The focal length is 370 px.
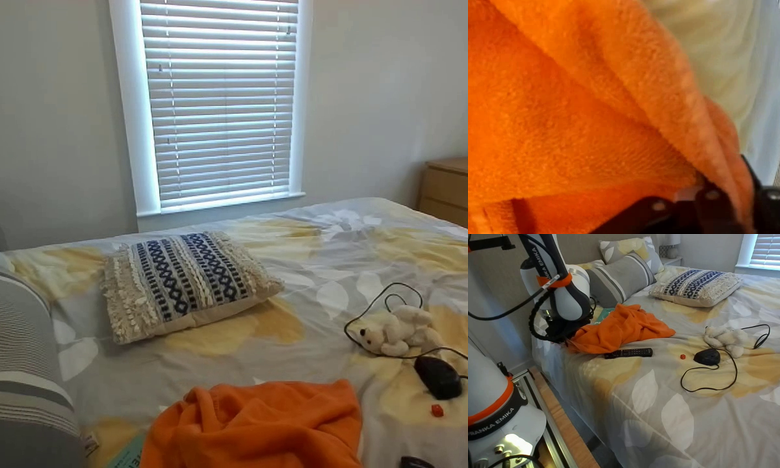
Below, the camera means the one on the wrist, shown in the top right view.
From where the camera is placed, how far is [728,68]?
23.9 centimetres

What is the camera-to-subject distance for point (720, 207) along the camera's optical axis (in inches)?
4.59

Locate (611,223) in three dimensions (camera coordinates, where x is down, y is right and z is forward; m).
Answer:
(0.031, -0.004, 0.110)

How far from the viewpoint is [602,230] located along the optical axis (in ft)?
0.35

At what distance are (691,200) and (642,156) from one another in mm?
34

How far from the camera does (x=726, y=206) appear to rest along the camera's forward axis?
118 mm

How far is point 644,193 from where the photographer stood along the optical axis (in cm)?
17.5

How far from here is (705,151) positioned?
5.33 inches

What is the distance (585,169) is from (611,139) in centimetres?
1.7

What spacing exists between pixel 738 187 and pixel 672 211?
33 millimetres

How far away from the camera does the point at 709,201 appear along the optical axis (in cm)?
12.1

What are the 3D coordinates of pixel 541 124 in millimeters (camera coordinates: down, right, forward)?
(3, -35, 163)

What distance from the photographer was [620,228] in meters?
0.11

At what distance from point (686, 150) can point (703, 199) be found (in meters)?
0.02

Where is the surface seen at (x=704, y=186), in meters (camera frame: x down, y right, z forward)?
(0.026, 0.030, 0.136)

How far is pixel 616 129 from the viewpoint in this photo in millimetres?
160
